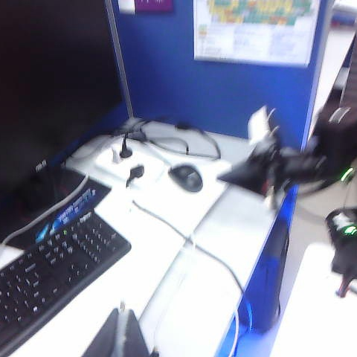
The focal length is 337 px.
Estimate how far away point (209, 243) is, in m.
0.743
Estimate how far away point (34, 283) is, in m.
0.628
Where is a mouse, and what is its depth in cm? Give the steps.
Position in the image: (186, 176)
Edges: (179, 185), (196, 168)
Apparent size = √((196 − 179)² + (185 − 168)²) = 24 px
True size ≈ 5.7 cm
Distance = focal length × true size ÷ apparent size = 337 × 5.7 ÷ 24 = 80.0 cm
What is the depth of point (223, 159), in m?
0.955
